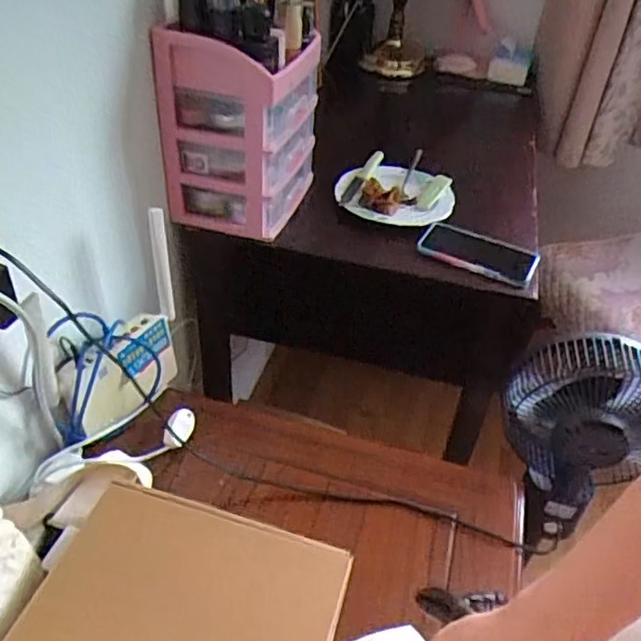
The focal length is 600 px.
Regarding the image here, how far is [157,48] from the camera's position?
2.424 ft

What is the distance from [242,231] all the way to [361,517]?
0.437 metres

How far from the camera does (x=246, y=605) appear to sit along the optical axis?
1.786ft

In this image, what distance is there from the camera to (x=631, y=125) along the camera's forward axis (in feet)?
5.175

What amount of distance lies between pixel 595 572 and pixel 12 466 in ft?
1.955

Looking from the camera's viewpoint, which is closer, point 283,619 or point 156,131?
point 283,619

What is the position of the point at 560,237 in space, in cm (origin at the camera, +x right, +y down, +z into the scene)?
(64.0, -22.3, 161.5)

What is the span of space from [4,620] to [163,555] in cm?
13.9

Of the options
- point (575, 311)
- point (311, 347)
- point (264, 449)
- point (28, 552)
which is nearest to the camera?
point (28, 552)

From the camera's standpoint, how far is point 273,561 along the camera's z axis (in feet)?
1.862

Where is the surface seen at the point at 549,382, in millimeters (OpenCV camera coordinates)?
(308, 83, 812)

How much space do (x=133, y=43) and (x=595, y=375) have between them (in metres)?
0.714

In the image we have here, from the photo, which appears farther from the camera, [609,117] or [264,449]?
[609,117]

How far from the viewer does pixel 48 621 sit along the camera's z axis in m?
0.523

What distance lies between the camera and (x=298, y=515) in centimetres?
71.1

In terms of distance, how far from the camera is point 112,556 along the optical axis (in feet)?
1.868

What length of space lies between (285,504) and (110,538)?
0.688ft

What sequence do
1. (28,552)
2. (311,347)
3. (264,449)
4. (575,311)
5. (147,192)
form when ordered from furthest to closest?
(575,311)
(311,347)
(147,192)
(264,449)
(28,552)

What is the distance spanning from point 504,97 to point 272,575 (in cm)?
143.0

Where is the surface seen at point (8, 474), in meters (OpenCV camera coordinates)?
(-0.348, 0.172, 0.674)

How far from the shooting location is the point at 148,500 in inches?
23.73

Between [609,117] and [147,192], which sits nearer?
[147,192]

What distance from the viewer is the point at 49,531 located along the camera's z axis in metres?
0.634
